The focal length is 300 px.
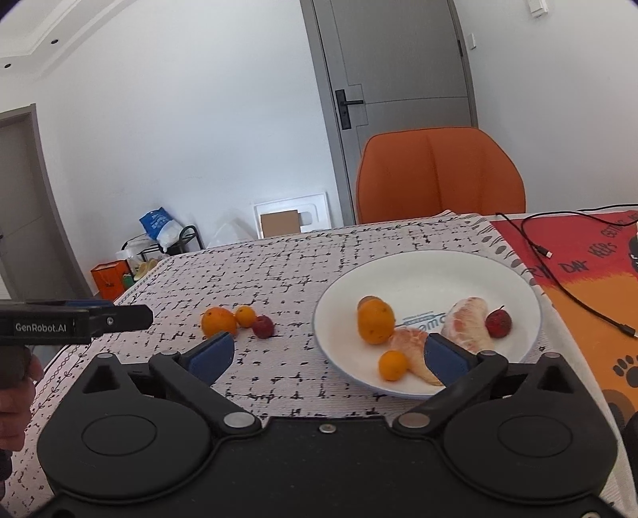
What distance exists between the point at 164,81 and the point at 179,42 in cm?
29.0

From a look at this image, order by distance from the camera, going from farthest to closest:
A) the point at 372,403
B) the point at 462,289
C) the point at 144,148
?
the point at 144,148
the point at 462,289
the point at 372,403

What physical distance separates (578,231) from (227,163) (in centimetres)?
181.3

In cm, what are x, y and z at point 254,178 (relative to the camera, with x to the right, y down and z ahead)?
(-45.4, -52.5, 175.8)

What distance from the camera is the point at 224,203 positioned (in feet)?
6.06

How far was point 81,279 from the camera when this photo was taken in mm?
2061

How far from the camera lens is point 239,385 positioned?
0.825ft

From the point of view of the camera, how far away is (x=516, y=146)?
42.52 inches

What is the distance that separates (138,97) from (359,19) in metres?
1.55

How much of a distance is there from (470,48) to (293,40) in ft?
3.30

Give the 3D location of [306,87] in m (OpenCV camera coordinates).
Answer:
(-0.118, -0.997, 1.484)

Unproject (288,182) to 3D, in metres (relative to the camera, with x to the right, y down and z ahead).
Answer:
(-0.233, -0.489, 1.750)

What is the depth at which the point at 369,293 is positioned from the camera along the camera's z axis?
318 mm

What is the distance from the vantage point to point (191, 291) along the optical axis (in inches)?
17.27

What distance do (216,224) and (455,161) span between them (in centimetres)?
161.6

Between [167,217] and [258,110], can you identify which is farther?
[167,217]

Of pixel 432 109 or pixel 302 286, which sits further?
pixel 432 109

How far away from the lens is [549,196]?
2.936ft

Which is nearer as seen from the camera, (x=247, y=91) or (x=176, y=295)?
(x=176, y=295)

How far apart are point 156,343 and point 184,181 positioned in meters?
1.78

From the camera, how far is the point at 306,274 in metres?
0.42

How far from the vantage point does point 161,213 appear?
1.85m

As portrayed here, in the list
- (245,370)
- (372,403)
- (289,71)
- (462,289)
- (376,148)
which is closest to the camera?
(372,403)
